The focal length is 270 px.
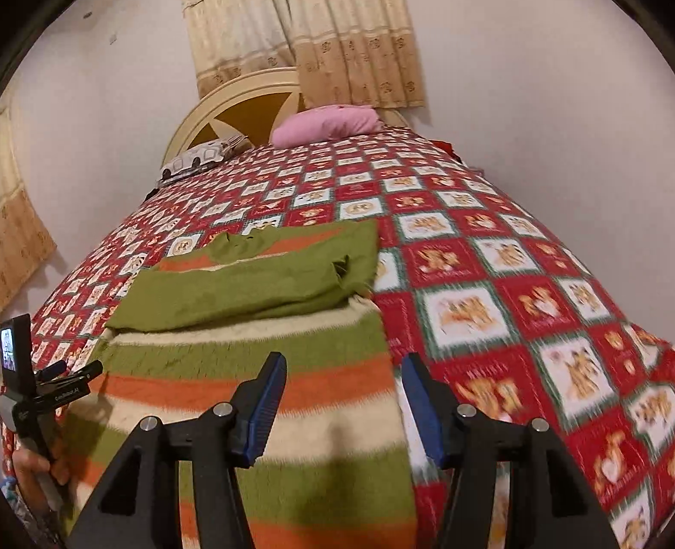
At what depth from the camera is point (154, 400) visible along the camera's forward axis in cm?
19.3

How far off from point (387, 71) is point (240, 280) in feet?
5.446

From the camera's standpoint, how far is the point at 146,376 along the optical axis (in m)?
0.218

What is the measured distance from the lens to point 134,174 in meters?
1.633

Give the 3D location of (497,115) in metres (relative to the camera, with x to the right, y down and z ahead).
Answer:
(1.049, -1.084, 1.292)

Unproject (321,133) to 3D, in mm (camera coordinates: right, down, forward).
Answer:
(-79, -668, 1126)

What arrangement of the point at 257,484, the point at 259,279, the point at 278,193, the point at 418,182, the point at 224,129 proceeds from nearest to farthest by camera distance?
the point at 257,484 < the point at 259,279 < the point at 418,182 < the point at 278,193 < the point at 224,129

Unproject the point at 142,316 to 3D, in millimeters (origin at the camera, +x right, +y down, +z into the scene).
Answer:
(-271, 54, 290)

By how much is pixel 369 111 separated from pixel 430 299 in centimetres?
120.4

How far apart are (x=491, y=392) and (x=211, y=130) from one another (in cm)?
199.8

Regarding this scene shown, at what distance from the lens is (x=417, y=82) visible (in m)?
1.320

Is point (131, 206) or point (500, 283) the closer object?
point (500, 283)

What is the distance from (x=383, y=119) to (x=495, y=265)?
1.535 meters

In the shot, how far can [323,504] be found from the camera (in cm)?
11.7

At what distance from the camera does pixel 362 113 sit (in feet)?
3.652

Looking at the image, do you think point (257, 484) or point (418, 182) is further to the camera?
point (418, 182)

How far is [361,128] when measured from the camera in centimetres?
111.9

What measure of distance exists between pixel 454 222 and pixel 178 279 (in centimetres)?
42.9

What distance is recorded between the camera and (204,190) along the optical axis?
91.1 cm

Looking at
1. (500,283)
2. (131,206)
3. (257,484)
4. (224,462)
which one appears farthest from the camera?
(131,206)

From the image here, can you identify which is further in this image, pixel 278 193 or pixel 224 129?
pixel 224 129

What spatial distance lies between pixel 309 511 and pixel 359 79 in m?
1.817

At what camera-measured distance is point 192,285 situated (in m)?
0.323
